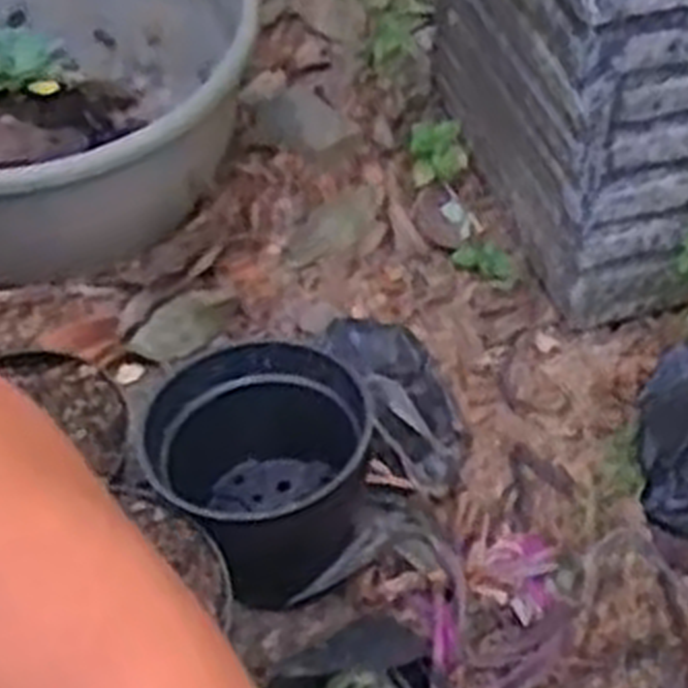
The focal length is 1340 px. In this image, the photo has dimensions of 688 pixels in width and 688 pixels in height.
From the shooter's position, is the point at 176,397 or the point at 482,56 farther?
the point at 482,56

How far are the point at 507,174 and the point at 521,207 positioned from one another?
0.131 ft

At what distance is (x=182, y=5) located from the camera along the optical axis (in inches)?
47.89

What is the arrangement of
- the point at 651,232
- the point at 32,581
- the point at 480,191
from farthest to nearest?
the point at 480,191 > the point at 651,232 > the point at 32,581

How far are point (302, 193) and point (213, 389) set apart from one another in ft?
1.112

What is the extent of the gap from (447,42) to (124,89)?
11.96 inches

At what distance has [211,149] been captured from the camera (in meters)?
1.029

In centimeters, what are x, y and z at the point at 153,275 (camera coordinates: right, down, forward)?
(-14.9, -5.3, 107.1)

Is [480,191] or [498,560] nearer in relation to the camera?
[498,560]

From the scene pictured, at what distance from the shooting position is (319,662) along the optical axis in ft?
2.508

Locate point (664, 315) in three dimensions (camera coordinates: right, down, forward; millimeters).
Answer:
(249, -23, 1030)

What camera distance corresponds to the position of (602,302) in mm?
1006

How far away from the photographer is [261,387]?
0.864 m

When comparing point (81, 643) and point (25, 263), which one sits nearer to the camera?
point (81, 643)

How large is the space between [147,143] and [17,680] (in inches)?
26.66

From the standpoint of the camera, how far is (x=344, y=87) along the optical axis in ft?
4.155

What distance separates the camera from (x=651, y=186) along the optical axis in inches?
37.05

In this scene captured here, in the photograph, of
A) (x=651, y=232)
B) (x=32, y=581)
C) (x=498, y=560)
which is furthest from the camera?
(x=651, y=232)

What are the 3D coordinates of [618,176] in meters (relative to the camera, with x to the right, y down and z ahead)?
(0.191, -0.116, 0.926)

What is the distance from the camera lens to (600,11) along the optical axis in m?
0.835

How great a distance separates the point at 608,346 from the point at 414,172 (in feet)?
0.828

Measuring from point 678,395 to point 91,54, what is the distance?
66.1 cm

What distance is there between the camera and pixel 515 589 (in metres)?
0.846
